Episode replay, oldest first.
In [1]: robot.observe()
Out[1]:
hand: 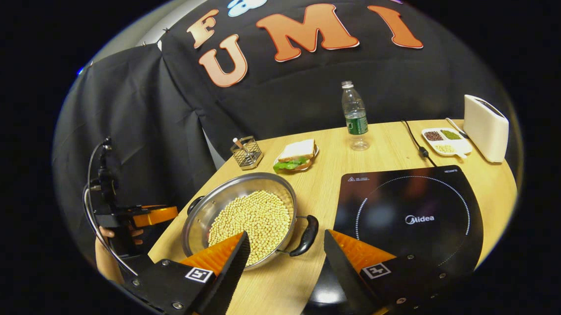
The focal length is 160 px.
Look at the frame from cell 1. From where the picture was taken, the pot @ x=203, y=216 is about 35 centimeters away.
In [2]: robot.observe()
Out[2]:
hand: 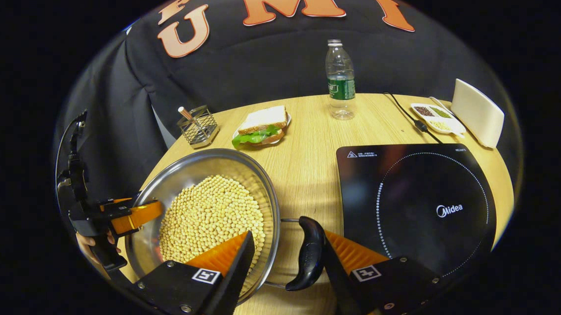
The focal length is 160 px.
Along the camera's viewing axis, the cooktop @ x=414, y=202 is 13 centimeters out.
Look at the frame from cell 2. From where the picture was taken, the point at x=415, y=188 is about 14 centimeters away.
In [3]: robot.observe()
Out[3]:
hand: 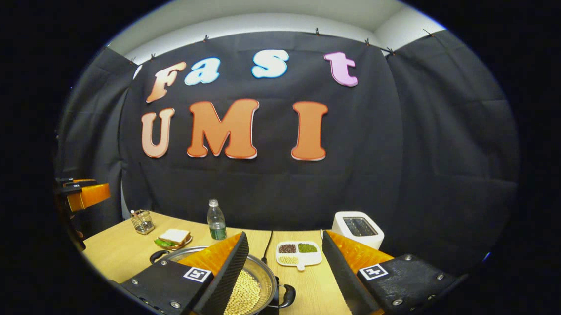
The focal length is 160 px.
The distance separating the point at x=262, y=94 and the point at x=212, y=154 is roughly 39 centimeters.
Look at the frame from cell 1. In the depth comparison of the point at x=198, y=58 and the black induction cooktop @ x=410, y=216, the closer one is the black induction cooktop @ x=410, y=216.
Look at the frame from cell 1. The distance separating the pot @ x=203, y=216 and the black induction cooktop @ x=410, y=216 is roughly 45 centimeters.
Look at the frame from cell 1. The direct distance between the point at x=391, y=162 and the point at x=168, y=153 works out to 108 centimeters.
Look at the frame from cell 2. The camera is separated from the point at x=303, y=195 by 24 centimeters.
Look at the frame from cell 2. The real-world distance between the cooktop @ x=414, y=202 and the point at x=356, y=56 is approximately 54 centimeters.
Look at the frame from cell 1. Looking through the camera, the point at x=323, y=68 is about 51 centimeters away.
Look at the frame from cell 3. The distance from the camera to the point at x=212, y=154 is 69 centimeters.
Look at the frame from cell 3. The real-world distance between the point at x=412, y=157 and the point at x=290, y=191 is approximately 67 centimeters.
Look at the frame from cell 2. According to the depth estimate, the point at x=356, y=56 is 39 centimeters from the camera.
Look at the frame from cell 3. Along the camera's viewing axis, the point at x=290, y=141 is 69 centimeters out.
